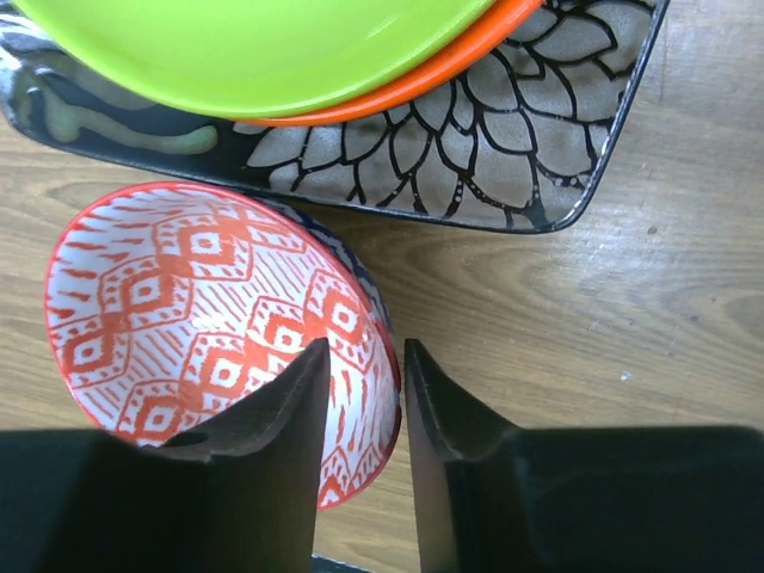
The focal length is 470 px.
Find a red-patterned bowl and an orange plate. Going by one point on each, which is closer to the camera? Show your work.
Red-patterned bowl: pixel (203, 310), depth ≈ 18.5 cm
Orange plate: pixel (466, 60), depth ≈ 9.0 cm
Compare the depths: 9.0 < 18.5
Closer: orange plate
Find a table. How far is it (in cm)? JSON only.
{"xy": [597, 346], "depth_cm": 16.9}
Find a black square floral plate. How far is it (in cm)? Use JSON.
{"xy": [501, 143], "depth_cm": 13.1}
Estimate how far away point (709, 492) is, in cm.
3.1
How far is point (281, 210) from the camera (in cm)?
12.1
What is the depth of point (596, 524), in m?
0.03
